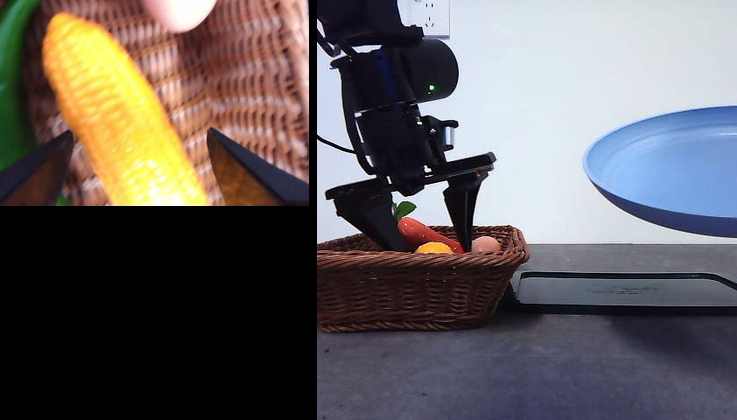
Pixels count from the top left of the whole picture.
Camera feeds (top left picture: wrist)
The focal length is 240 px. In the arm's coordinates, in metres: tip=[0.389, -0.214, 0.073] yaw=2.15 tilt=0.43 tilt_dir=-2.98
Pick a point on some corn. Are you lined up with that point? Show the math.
Corn: pixel (121, 125)
Going straight down, the gripper lands at: (142, 135)
Error right in the image ≈ -0.012 m
Error up in the image ≈ 0.007 m
Image right, in the arm's axes = (cos(yaw), sin(yaw)) = (cos(2.15), sin(2.15)) = (-0.547, 0.837)
Image up, in the arm's axes = (-sin(yaw), cos(yaw)) = (-0.837, -0.547)
Move = error right × image right + error up × image up = -0.012 × (-0.547, 0.837) + 0.007 × (-0.837, -0.547) = (0.001, -0.014) m
Target = tip + move = (0.389, -0.214) + (0.001, -0.014) = (0.390, -0.228) m
Distance to move = √(0.001² + (-0.014)²) = 0.014 m
Lined up (within 0.02 m)? 0.014 < 0.02, so yes
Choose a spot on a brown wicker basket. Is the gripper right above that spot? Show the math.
Brown wicker basket: pixel (245, 87)
Going straight down, the gripper lands at: (142, 135)
Error right in the image ≈ 0.062 m
Error up in the image ≈ 0.024 m
Image right, in the arm's axes = (cos(yaw), sin(yaw)) = (cos(2.15), sin(2.15)) = (-0.547, 0.837)
Image up, in the arm's axes = (-sin(yaw), cos(yaw)) = (-0.837, -0.547)
Move = error right × image right + error up × image up = 0.062 × (-0.547, 0.837) + 0.024 × (-0.837, -0.547) = (-0.054, 0.039) m
Target = tip + move = (0.389, -0.214) + (-0.054, 0.039) = (0.335, -0.175) m
Distance to move = √((-0.054)² + 0.039²) = 0.067 m
Lined up (within 0.02 m)? 0.067 ≥ 0.02, so no
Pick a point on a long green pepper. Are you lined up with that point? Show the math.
Long green pepper: pixel (2, 82)
Going straight down, the gripper lands at: (142, 135)
Error right in the image ≈ -0.067 m
Error up in the image ≈ 0.027 m
Image right, in the arm's axes = (cos(yaw), sin(yaw)) = (cos(2.15), sin(2.15)) = (-0.547, 0.837)
Image up, in the arm's axes = (-sin(yaw), cos(yaw)) = (-0.837, -0.547)
Move = error right × image right + error up × image up = -0.067 × (-0.547, 0.837) + 0.027 × (-0.837, -0.547) = (0.014, -0.071) m
Target = tip + move = (0.389, -0.214) + (0.014, -0.071) = (0.403, -0.285) m
Distance to move = √(0.014² + (-0.071)²) = 0.072 m
Lined up (within 0.02 m)? 0.072 ≥ 0.02, so no
